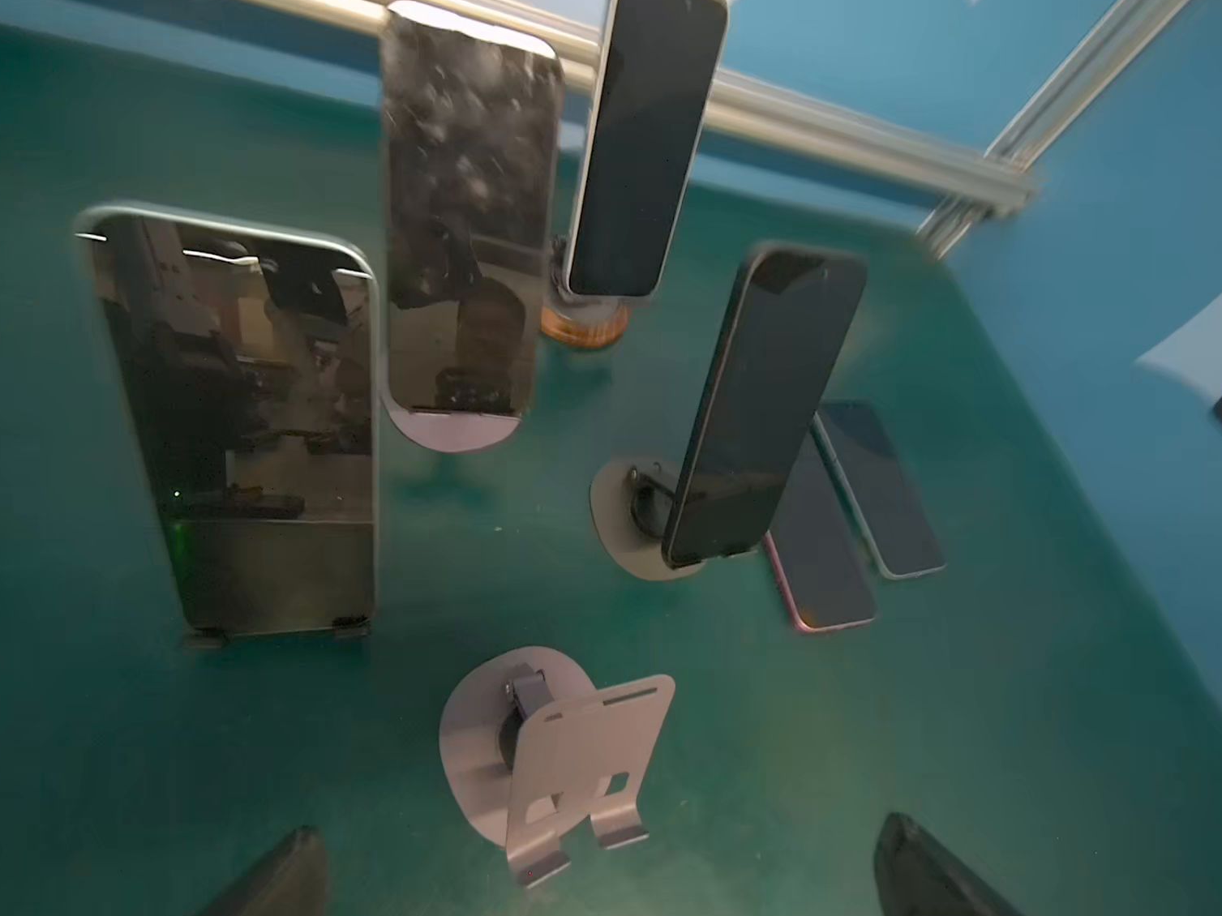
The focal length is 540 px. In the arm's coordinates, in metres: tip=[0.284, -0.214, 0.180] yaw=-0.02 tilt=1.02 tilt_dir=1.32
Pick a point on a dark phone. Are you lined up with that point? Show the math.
Dark phone: at (797, 293)
Going straight down, the gripper lands at: (457, 860)
Gap right in the picture: about 0.088 m
Gap up in the picture: about 0.178 m
Picture right, in the arm's axes = (cos(yaw), sin(yaw)) = (cos(-0.02), sin(-0.02)) = (1.000, -0.020)
Picture up, in the arm's axes = (-sin(yaw), cos(yaw)) = (0.020, 1.000)
Move = gap right * picture right + gap up * picture up = 0.088 * (1.000, -0.020) + 0.178 * (0.020, 1.000) = (0.092, 0.176) m
Target = tip + move = (0.284, -0.214) + (0.092, 0.176) = (0.376, -0.038) m
Length of the move = sqrt(0.092^2 + 0.176^2) = 0.199 m
Lined up (within 0.02 m)? 0.199 >= 0.02, so no
